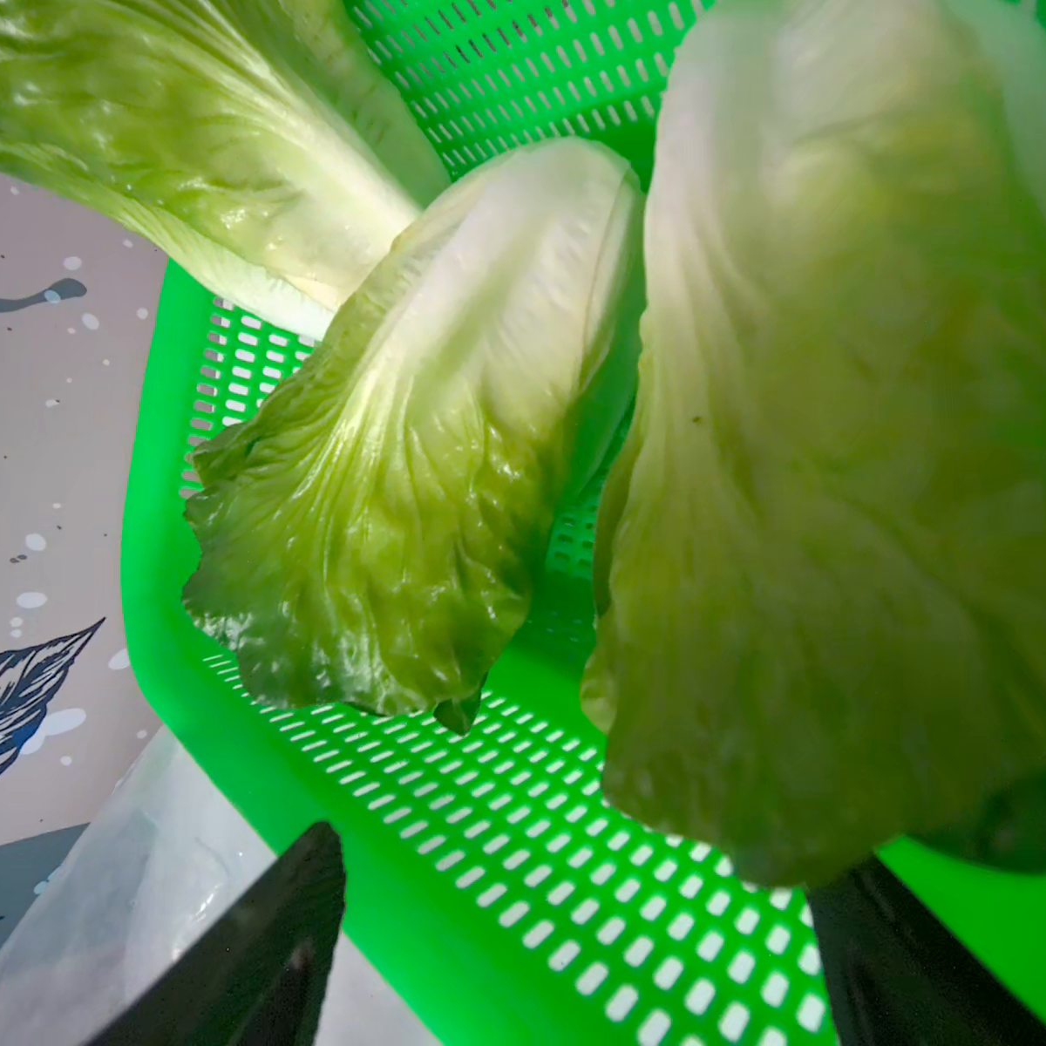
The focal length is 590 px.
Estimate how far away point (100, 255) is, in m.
0.454
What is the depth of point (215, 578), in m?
0.172
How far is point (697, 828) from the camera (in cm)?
8.6
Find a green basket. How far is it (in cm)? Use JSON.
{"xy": [547, 924], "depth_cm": 13.3}
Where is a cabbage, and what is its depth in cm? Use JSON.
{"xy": [373, 510], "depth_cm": 16.3}
